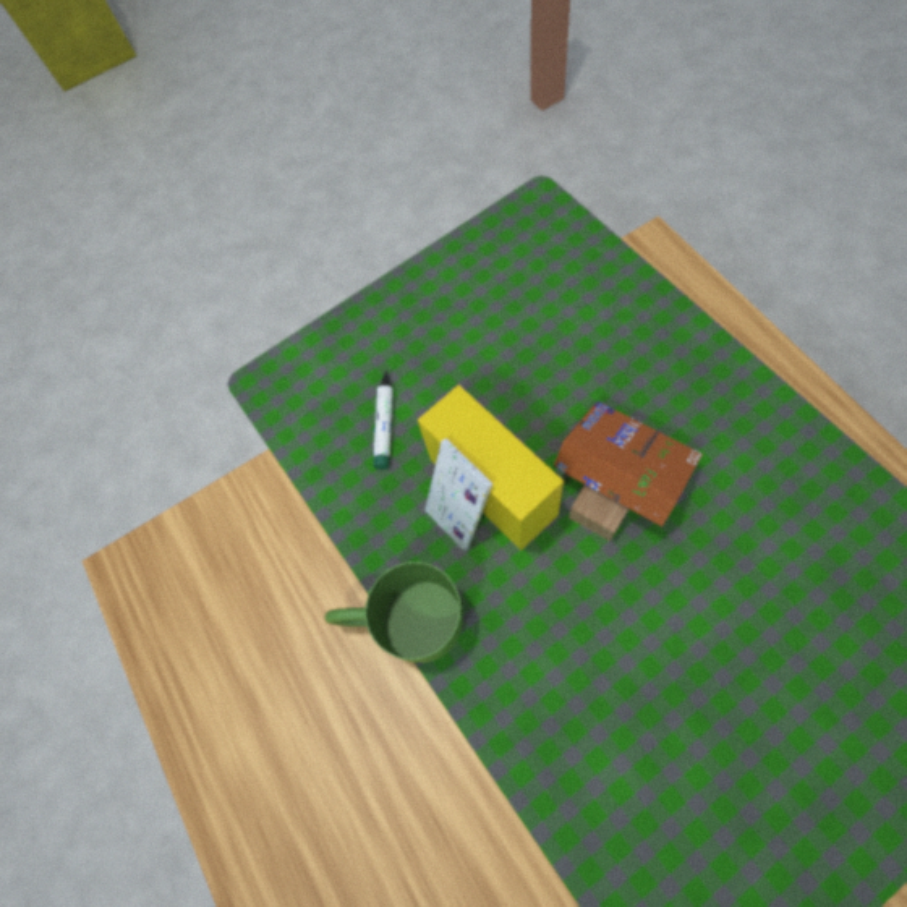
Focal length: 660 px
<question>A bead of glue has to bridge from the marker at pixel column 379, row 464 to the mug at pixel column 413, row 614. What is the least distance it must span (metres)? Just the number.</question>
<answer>0.112</answer>
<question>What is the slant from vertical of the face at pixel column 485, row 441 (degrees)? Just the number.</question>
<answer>90</answer>
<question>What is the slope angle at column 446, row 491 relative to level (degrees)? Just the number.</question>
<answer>70</answer>
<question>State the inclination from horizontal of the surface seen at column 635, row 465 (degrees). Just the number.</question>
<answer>29</answer>
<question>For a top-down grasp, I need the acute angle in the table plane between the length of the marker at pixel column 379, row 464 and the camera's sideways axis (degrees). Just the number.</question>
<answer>90</answer>
